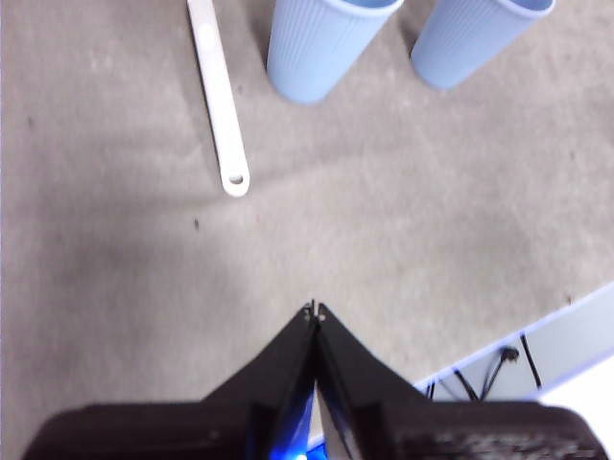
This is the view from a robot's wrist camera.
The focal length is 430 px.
**Question:** From where this photo was taken, how far away is the point at x=41, y=126? Give it in mm. Format: JSON
**Answer:** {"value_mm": 283}

**Question:** The point at x=530, y=212 or the point at x=342, y=365, farther from camera? Format: JSON
**Answer:** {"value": "point at x=530, y=212"}

**Question:** How far do you reckon the point at x=41, y=126 is from the point at x=385, y=273? Give it in mm. Format: JSON
**Answer:** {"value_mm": 255}

**Question:** How much distance separates the camera from the point at x=385, y=273? Give it in mm. Format: JSON
**Answer:** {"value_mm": 329}

**Question:** What distance is the point at x=452, y=102 from the camera at? Give it in mm. Format: JSON
**Answer:** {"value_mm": 419}

